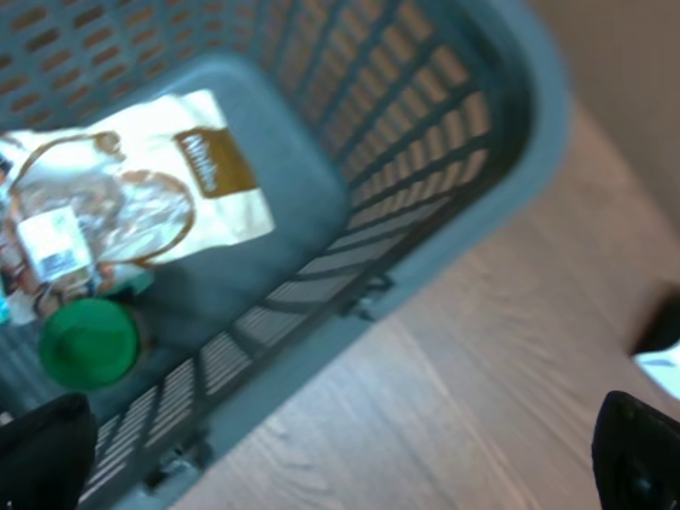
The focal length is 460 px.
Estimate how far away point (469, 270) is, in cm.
52.4
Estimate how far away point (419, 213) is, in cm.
28.6
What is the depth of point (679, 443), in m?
0.071
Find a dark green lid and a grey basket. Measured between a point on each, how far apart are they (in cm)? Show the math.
Dark green lid: at (88, 341), depth ≈ 32.8 cm
Grey basket: at (392, 98), depth ≈ 33.6 cm
Difference across the image ≈ 28.0 cm
Depth difference = 33.6 − 32.8 = 0.8 cm
Total distance = √(difference across the image² + depth difference²) = √(28.0² + 0.8²) = 28.0 cm
